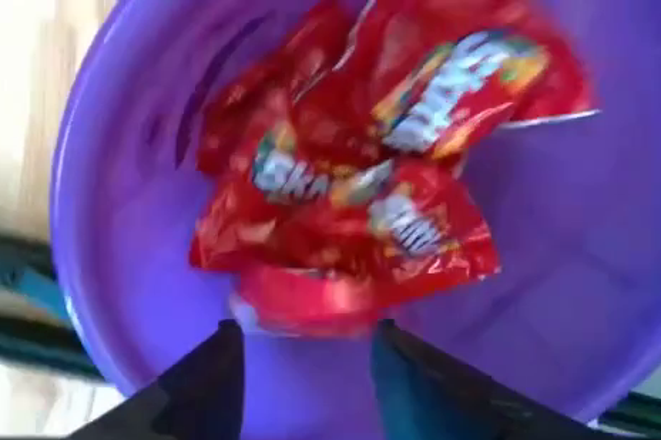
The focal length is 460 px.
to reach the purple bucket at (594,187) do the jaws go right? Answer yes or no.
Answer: Yes.
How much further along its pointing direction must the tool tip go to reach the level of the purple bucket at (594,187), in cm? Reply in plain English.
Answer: The purple bucket at (594,187): 4.5 centimetres.
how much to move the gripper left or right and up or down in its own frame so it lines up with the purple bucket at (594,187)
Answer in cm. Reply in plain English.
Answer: You'd move 9.1 centimetres to the right and 2.8 centimetres up.
